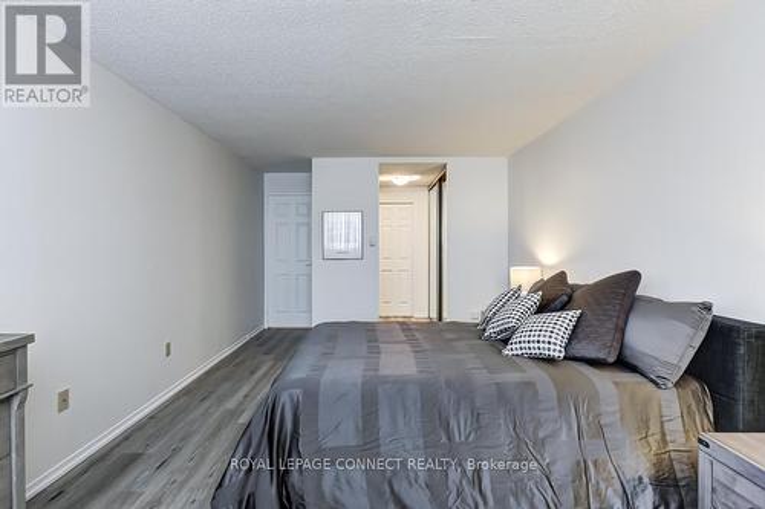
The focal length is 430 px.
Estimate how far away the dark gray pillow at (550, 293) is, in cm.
265.4
